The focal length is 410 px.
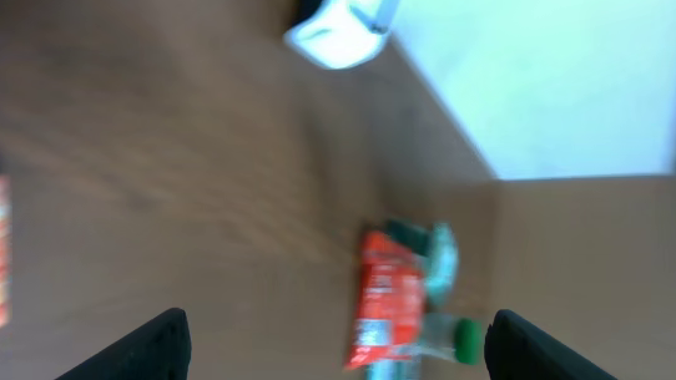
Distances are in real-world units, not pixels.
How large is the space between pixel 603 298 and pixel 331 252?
0.708 m

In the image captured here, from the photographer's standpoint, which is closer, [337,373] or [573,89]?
[337,373]

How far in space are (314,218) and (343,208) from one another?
0.056 m

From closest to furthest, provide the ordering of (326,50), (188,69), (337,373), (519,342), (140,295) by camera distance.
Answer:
(519,342)
(140,295)
(188,69)
(326,50)
(337,373)

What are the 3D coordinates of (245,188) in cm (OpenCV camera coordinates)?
(-8.3, -0.1, 36.1)

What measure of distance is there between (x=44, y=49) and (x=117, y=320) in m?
0.175

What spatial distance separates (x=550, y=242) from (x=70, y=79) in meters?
0.986

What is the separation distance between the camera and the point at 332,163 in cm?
47.0

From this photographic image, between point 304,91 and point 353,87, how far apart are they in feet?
0.318

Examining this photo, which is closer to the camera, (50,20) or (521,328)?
(521,328)

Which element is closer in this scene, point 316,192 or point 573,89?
point 316,192

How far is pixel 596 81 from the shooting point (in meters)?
0.617

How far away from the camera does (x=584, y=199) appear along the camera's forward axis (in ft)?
3.081

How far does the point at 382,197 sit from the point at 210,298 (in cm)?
29.8

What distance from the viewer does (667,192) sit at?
0.849 meters

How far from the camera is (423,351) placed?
631 millimetres

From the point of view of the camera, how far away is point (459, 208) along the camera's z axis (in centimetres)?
82.7

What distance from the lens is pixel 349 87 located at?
50.2cm

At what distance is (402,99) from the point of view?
0.621m

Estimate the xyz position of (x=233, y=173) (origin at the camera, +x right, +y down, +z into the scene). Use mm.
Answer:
(-90, -14, 350)

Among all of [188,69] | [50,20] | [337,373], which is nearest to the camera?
[50,20]

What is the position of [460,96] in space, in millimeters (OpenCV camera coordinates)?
(220, -167, 726)

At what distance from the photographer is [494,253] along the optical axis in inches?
39.98
